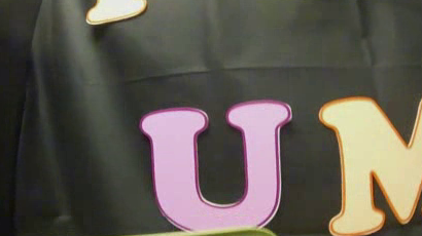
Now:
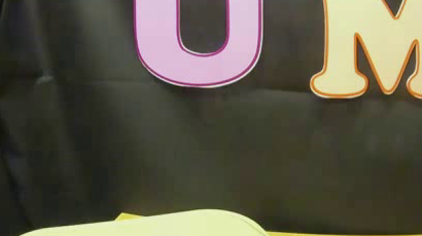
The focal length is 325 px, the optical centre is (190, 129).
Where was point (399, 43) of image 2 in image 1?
[413, 171]
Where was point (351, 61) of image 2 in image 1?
[368, 199]
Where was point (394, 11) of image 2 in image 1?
[407, 140]
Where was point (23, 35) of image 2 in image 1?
[40, 173]
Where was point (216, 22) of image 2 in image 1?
[234, 173]
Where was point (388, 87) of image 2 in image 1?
[404, 217]
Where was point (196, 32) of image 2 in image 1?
[214, 183]
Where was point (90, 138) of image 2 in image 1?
out of view
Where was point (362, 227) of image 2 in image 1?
out of view
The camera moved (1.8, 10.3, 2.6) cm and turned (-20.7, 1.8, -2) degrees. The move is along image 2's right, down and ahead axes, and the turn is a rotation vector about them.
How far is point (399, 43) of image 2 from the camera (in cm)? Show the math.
In image 1: (413, 171)
Lens distortion: too large to triangulate
Estimated depth ≈ 52.1 cm
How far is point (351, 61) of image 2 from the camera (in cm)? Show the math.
In image 1: (368, 199)
Lens distortion: too large to triangulate
Estimated depth ≈ 55.6 cm
